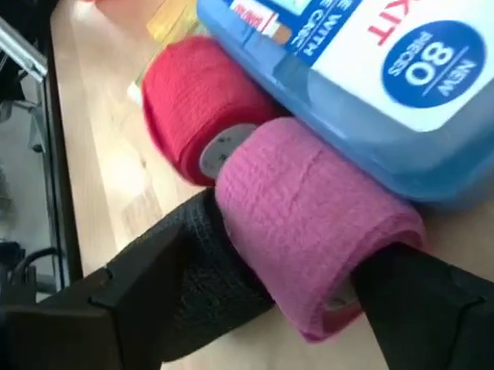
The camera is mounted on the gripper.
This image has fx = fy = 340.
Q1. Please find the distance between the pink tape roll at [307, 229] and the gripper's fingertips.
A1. That's about 2.5 cm.

